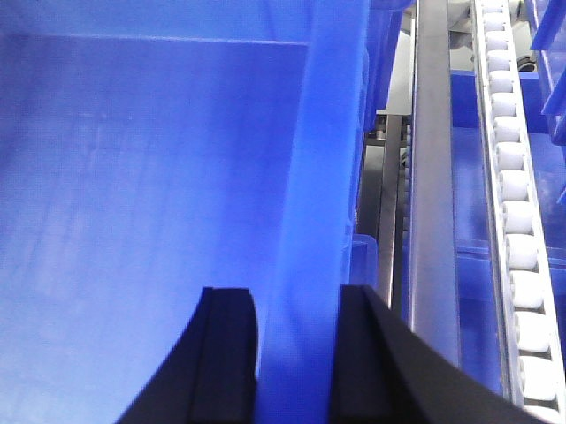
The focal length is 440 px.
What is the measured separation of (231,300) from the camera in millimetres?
103

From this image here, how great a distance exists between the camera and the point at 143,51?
32.4cm

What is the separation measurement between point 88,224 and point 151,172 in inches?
2.06

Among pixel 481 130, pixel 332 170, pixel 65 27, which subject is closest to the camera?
pixel 332 170

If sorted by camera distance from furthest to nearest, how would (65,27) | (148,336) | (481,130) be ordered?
(481,130)
(65,27)
(148,336)

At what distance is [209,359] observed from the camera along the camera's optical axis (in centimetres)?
8.4

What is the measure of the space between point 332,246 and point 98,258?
20.7 centimetres

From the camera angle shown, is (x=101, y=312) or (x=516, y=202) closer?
(x=101, y=312)

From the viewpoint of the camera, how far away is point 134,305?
0.26 meters

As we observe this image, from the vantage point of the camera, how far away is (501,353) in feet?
1.11

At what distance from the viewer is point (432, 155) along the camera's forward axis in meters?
0.41

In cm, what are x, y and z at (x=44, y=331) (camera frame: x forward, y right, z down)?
(26.8, -14.4, 8.1)

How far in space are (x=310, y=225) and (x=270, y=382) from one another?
0.152 feet

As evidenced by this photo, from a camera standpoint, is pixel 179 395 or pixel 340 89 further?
pixel 340 89

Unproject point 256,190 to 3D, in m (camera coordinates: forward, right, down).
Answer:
(0.283, -0.016, -0.005)

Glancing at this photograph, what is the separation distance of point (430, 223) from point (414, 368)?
0.30 metres

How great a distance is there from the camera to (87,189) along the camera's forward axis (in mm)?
297

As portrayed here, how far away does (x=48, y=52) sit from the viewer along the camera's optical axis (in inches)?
13.31

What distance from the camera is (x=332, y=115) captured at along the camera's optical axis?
0.495 ft

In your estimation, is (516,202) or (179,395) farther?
(516,202)

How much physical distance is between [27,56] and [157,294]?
0.721ft

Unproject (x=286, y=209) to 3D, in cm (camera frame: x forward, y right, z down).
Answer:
(13.6, 0.1, 0.3)
